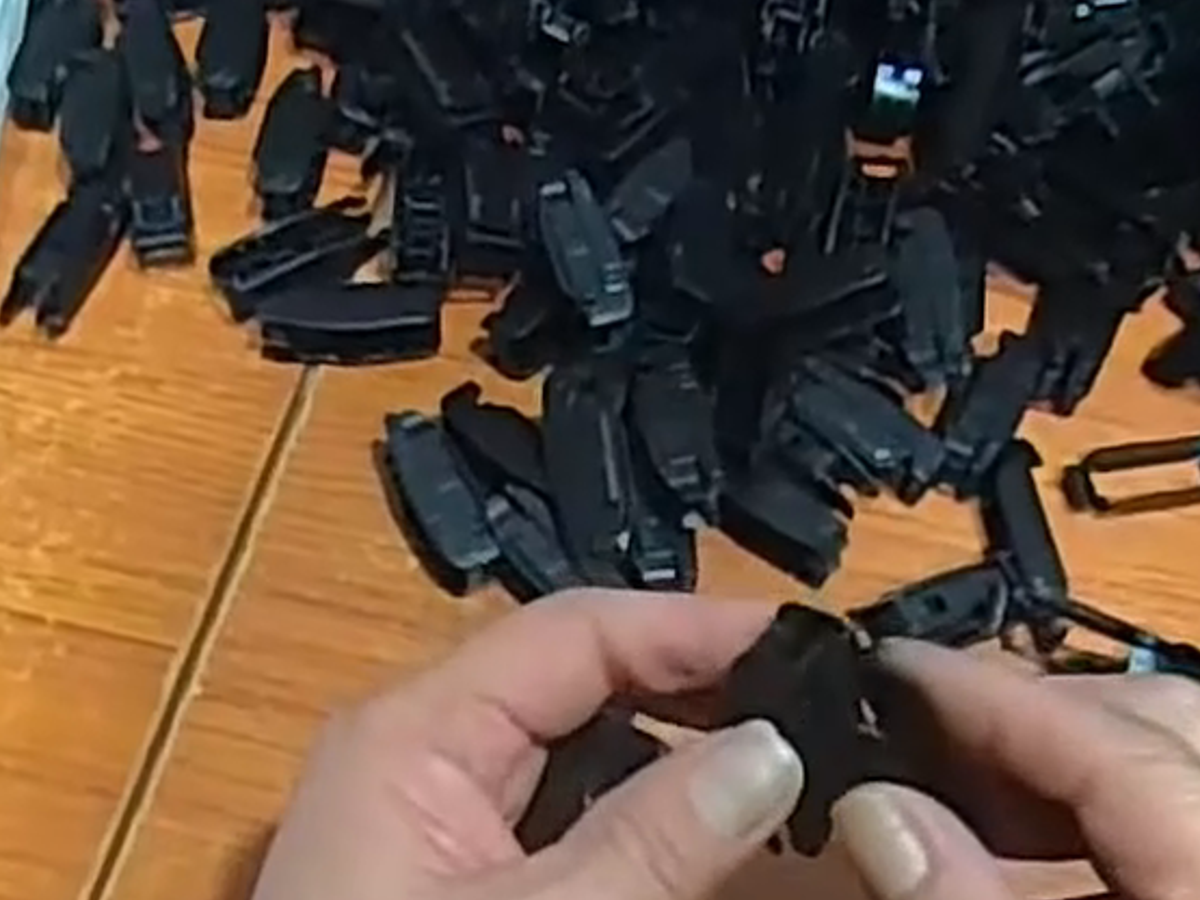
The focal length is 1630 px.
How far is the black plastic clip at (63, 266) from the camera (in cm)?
45.8
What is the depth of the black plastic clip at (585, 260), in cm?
44.0
